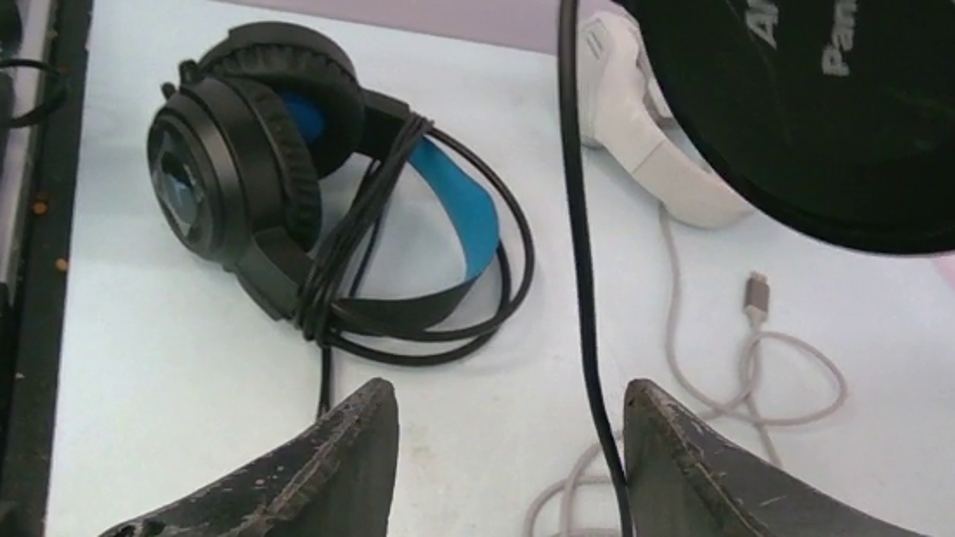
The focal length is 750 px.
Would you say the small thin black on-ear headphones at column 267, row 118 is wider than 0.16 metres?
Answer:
yes
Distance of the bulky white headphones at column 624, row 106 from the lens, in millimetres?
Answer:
551 millimetres
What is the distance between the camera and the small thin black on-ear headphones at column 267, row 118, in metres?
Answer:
0.362 metres
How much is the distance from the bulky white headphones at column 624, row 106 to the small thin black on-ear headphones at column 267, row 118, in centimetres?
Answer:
28.2 centimetres
